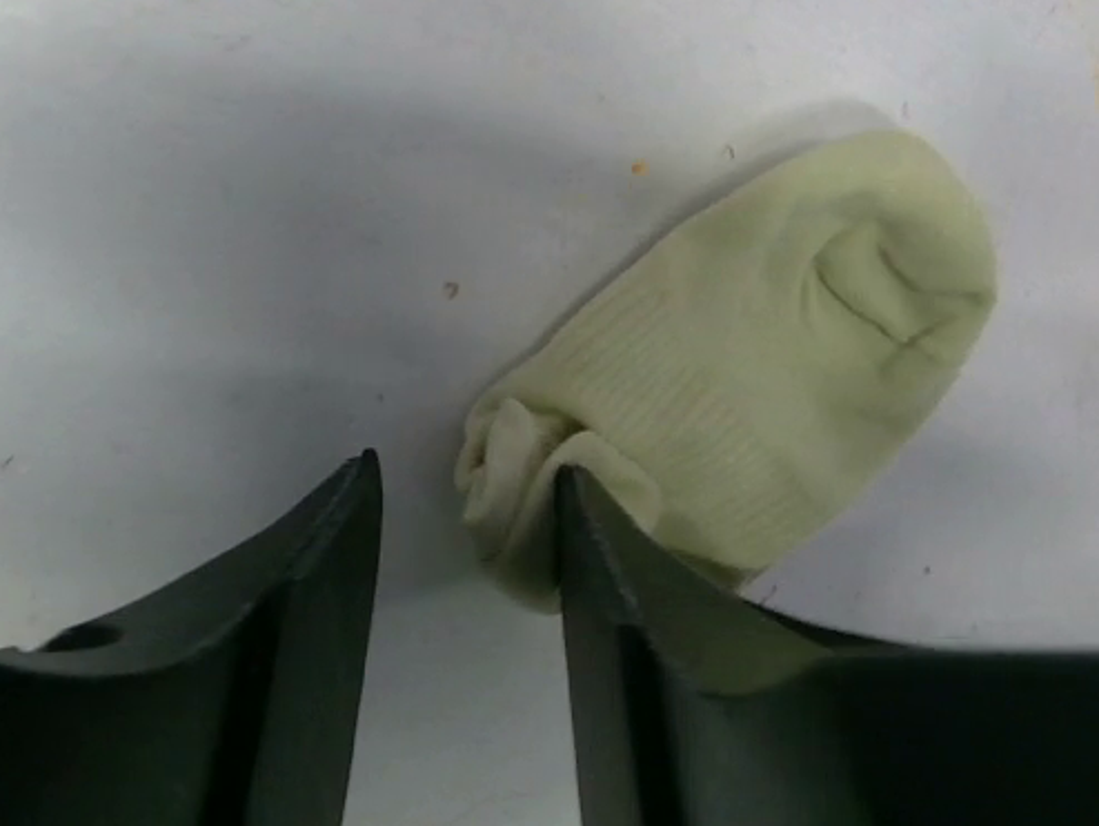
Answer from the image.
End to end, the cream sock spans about 4.9 in.
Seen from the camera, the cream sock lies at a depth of 7.0 in.
